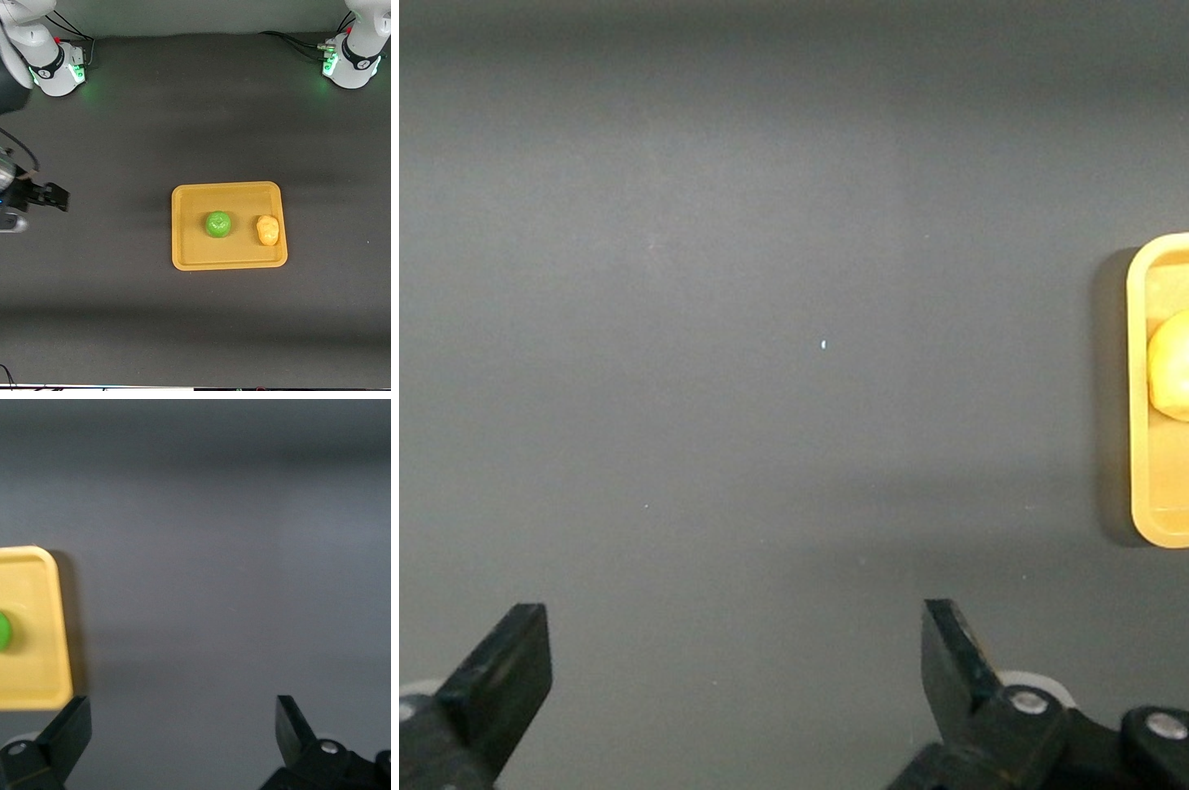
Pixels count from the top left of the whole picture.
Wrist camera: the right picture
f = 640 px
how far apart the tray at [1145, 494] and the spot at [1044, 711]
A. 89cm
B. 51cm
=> B
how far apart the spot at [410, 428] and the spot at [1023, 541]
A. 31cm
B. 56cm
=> B
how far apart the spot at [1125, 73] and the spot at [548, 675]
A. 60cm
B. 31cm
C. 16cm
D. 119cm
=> A
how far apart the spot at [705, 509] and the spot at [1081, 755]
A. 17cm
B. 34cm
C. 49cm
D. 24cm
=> C
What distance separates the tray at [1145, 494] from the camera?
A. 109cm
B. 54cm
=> B
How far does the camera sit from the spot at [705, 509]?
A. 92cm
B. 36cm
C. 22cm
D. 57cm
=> D
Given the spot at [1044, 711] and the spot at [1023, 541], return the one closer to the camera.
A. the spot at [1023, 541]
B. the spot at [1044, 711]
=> B
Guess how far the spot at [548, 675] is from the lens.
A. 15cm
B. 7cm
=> A
